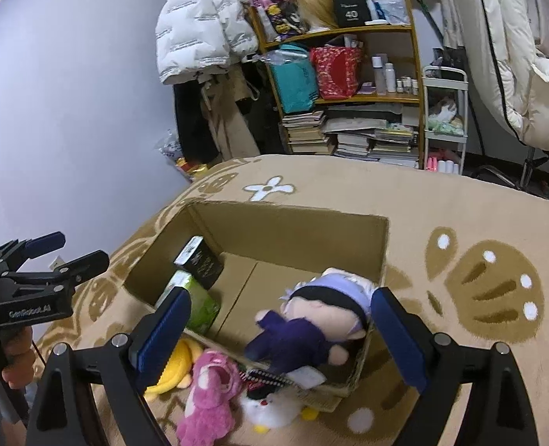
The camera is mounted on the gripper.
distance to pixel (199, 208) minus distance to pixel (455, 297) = 9 cm
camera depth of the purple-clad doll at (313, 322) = 15 cm
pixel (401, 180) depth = 40 cm
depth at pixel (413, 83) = 78 cm
